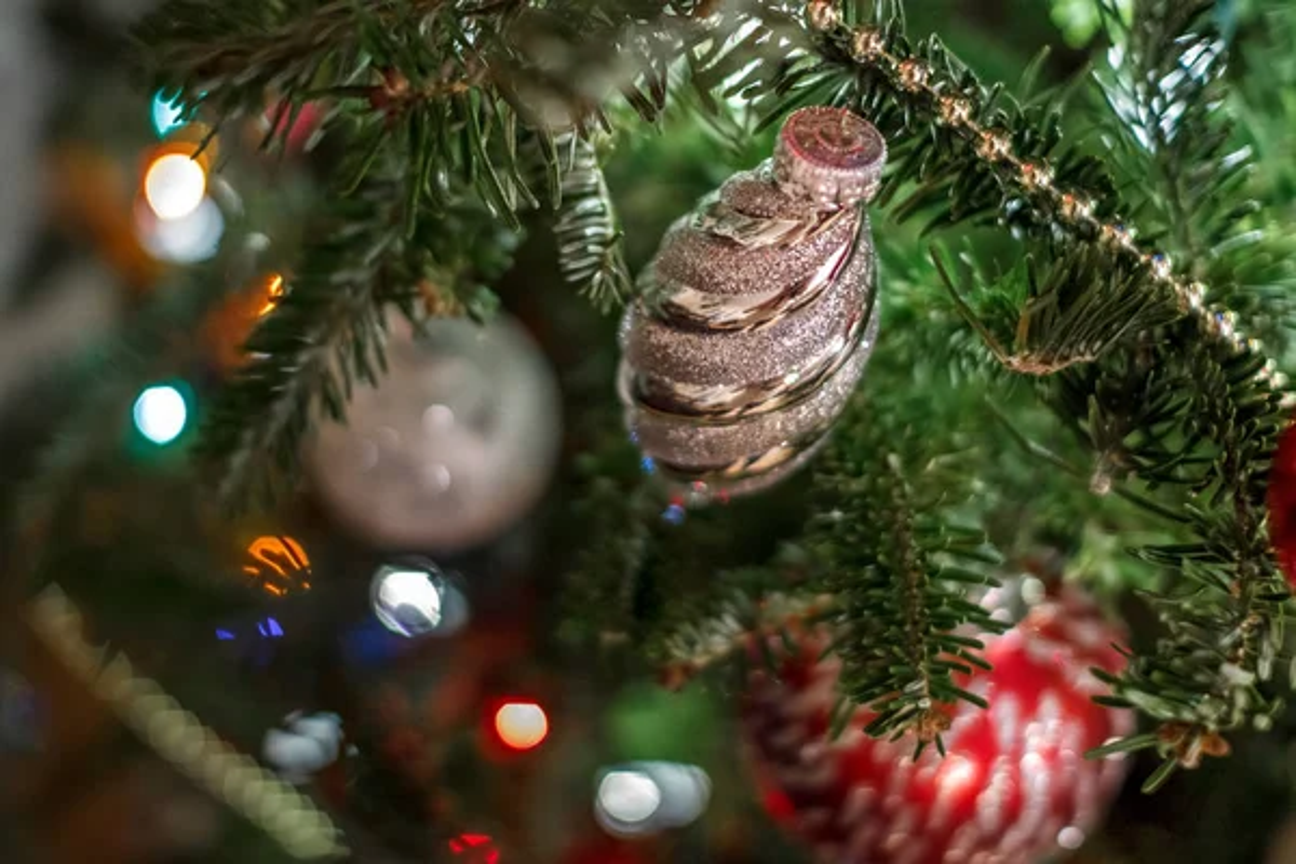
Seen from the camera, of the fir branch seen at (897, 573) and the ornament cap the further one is the fir branch.
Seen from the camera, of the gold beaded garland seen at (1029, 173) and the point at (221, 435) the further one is the point at (221, 435).
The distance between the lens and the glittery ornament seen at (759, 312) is 13 inches.
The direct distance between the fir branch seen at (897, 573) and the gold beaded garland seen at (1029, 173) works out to 4 inches.
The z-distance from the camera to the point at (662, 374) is 14 inches.
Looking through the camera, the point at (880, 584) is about 14 inches away.
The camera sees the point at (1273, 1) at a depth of 15 inches.
